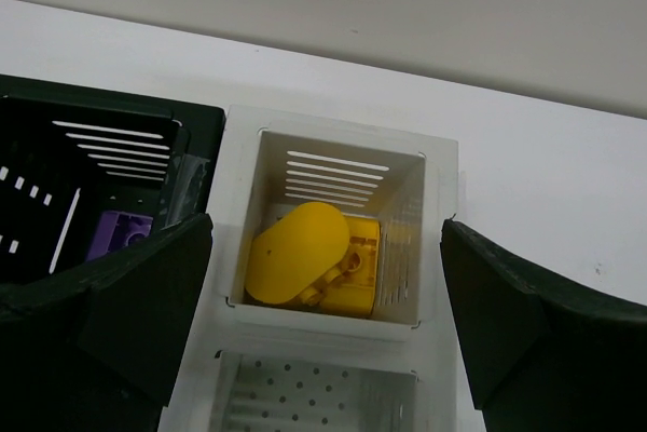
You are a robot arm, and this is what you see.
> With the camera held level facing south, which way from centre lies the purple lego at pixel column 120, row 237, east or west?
east
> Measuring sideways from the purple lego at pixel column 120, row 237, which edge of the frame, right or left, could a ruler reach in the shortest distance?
left
